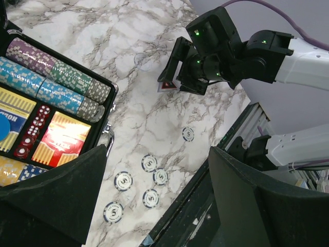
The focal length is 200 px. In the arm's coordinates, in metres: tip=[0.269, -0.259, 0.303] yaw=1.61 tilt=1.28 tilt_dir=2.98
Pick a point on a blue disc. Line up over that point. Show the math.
Blue disc: at (2, 129)
Going straight down, the gripper lands at: (78, 179)
Offset right in the image ≈ -0.125 m
Offset up in the image ≈ 0.064 m
Image right, in the arm's axes = (cos(yaw), sin(yaw)) = (cos(1.61), sin(1.61)) = (-0.039, 0.999)
Image up, in the arm's axes = (-sin(yaw), cos(yaw)) = (-0.999, -0.039)
Move = offset right × image right + offset up × image up = -0.125 × (-0.039, 0.999) + 0.064 × (-0.999, -0.039) = (-0.059, -0.127) m
Goal = tip + move = (0.269, -0.259) + (-0.059, -0.127) = (0.210, -0.386) m
Length of the move = √((-0.059)² + (-0.127)²) = 0.140 m
Already lined up (within 0.02 m)? 0.140 ≥ 0.02, so no
